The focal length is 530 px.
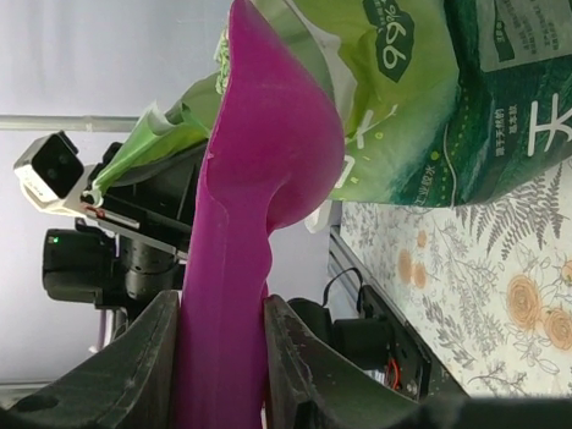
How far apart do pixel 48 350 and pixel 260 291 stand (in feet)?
3.002

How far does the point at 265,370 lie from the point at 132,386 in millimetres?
48

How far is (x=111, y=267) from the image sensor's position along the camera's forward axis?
17.93 inches

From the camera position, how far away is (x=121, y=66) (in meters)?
0.785

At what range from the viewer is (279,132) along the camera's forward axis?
6.45 inches

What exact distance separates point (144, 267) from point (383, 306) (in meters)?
0.340

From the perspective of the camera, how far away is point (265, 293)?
0.133 meters

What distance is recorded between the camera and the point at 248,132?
0.162 meters

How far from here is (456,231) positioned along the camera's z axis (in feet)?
1.637

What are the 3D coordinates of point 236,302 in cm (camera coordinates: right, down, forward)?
(-1.2, 2.1, 12.6)

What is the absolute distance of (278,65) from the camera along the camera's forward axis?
0.173m

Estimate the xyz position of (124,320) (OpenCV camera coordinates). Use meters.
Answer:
(-0.156, 0.102, 0.491)

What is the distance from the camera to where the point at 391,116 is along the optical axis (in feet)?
0.826

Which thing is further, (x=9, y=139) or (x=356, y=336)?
(x=9, y=139)

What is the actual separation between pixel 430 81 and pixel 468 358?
312mm

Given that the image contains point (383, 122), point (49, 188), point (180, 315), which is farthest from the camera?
point (49, 188)

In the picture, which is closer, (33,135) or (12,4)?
(12,4)

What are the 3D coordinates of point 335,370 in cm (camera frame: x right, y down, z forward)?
(0.8, 2.6, 8.7)

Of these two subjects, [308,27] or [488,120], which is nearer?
[308,27]

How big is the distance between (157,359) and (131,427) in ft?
0.085

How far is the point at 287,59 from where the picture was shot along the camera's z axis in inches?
6.88

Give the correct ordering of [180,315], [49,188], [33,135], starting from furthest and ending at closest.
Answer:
[33,135], [49,188], [180,315]

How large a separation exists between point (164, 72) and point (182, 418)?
75.6 cm
